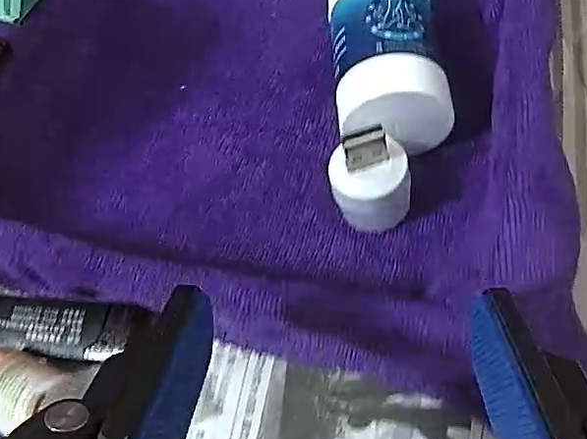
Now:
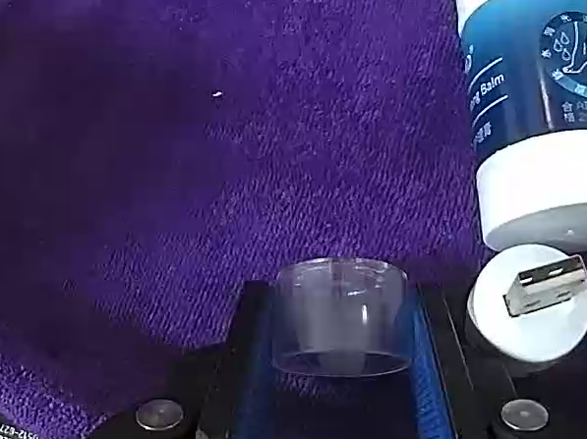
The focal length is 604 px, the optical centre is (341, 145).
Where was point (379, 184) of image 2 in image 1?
[285, 128]
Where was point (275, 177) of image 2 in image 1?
[219, 132]
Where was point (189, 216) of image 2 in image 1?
[163, 163]
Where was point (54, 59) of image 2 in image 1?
[70, 81]
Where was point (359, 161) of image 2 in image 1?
[273, 117]
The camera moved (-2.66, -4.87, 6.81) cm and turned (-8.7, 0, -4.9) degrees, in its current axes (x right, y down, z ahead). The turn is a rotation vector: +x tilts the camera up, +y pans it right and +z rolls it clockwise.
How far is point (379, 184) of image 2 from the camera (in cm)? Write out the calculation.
Match in image 1: (285, 128)
Lens distortion: small
Corrected for the turn = (285, 128) rotated by (8.7, 0, 4.9) degrees = (290, 30)
Parallax in y = 30 - 184 = -154 px
Pixels from centre = 30 - 145 = -115 px
Depth = (focal length * move down - pixels from centre * move ahead) / parallax = (604 * (-4.87) - (-115) * 6.81) / (-154) = (-2941.48 - (-783.15)) / (-154) = -2158.33 / (-154) = 14.0 cm
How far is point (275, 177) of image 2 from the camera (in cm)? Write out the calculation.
Match in image 1: (219, 132)
Lens distortion: small
Corrected for the turn = (219, 132) rotated by (8.7, 0, 4.9) degrees = (223, 29)
Parallax in y = 29 - 177 = -148 px
Pixels from centre = 29 - 145 = -116 px
Depth = (focal length * move down - pixels from centre * move ahead) / parallax = (604 * (-4.87) - (-116) * 6.81) / (-148) = (-2941.48 - (-789.96)) / (-148) = -2151.52 / (-148) = 14.5 cm
